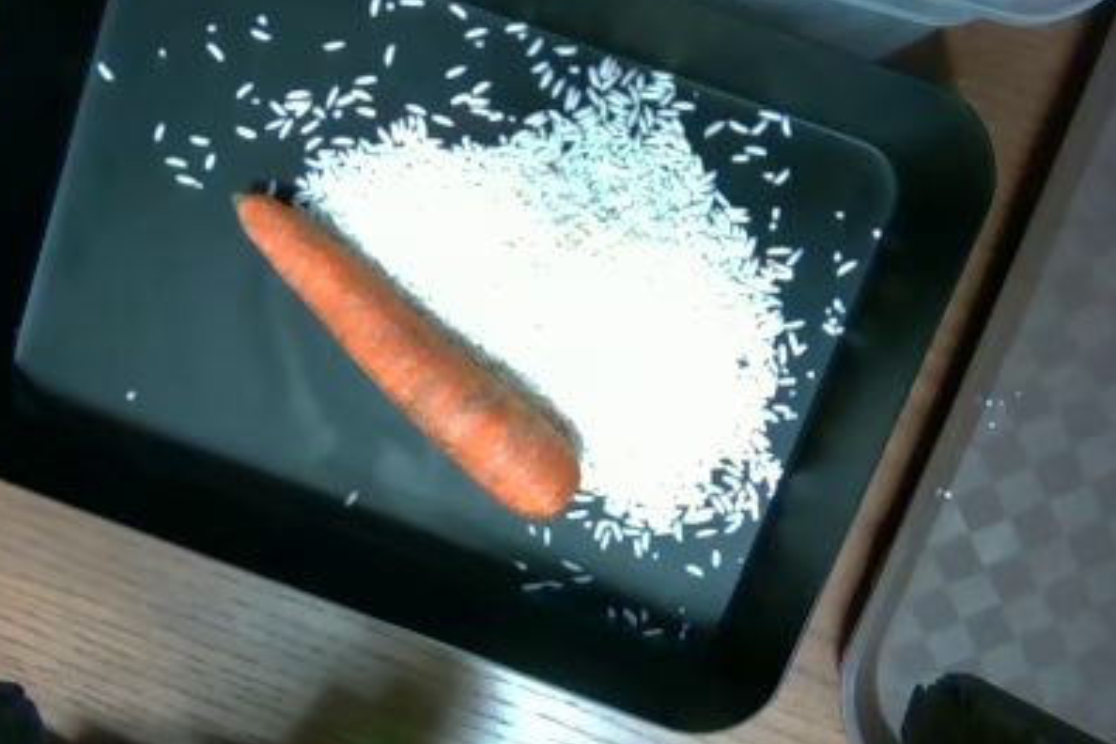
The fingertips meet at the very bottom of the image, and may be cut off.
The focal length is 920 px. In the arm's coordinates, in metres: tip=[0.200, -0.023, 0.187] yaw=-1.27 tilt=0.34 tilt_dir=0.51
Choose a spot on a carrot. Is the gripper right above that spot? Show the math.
Carrot: pixel (491, 429)
Where the gripper would land: (509, 447)
Gap right in the image: about -0.006 m
Gap up in the image: about 0.006 m
Image right, in the arm's axes = (cos(yaw), sin(yaw)) = (cos(-1.27), sin(-1.27)) = (0.296, -0.955)
Image up, in the arm's axes = (-sin(yaw), cos(yaw)) = (0.955, 0.296)
Move = gap right * image right + gap up * image up = -0.006 * (0.296, -0.955) + 0.006 * (0.955, 0.296) = (0.004, 0.008) m
Goal = tip + move = (0.200, -0.023) + (0.004, 0.008) = (0.204, -0.015) m
Length of the move = sqrt(0.004^2 + 0.008^2) = 0.009 m
Lined up (within 0.02 m)? 0.009 < 0.02, so yes
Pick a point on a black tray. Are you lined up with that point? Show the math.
Black tray: pixel (21, 407)
Where the gripper would land: (509, 447)
Gap right in the image: about -0.163 m
Gap up in the image: about 0.007 m
Image right, in the arm's axes = (cos(yaw), sin(yaw)) = (cos(-1.27), sin(-1.27)) = (0.296, -0.955)
Image up, in the arm's axes = (-sin(yaw), cos(yaw)) = (0.955, 0.296)
Move = gap right * image right + gap up * image up = -0.163 * (0.296, -0.955) + 0.007 * (0.955, 0.296) = (-0.042, 0.158) m
Goal = tip + move = (0.200, -0.023) + (-0.042, 0.158) = (0.158, 0.135) m
Length of the move = sqrt((-0.042)^2 + 0.158^2) = 0.163 m
Lined up (within 0.02 m)? 0.163 >= 0.02, so no
